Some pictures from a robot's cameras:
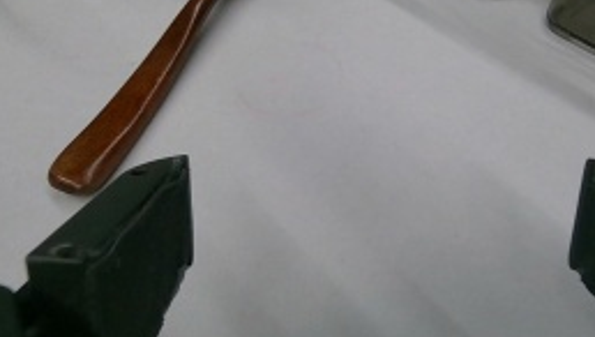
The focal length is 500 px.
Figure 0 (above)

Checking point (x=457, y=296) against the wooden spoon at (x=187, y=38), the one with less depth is point (x=457, y=296).
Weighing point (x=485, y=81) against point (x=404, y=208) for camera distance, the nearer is point (x=404, y=208).
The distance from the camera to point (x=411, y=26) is 191 mm.
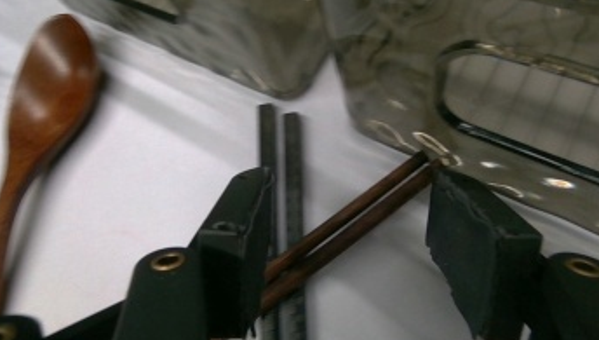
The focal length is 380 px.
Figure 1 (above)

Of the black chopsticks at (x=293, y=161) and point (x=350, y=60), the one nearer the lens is point (x=350, y=60).
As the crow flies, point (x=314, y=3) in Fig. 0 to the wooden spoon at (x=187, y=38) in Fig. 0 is 55 mm.
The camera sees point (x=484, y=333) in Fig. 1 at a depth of 68 mm.
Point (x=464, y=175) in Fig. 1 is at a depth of 98 mm.
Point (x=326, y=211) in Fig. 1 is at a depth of 123 mm.
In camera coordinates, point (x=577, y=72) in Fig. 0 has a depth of 170 mm.
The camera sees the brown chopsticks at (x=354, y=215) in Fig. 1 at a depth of 117 mm.
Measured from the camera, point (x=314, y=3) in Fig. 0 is 203 mm away.
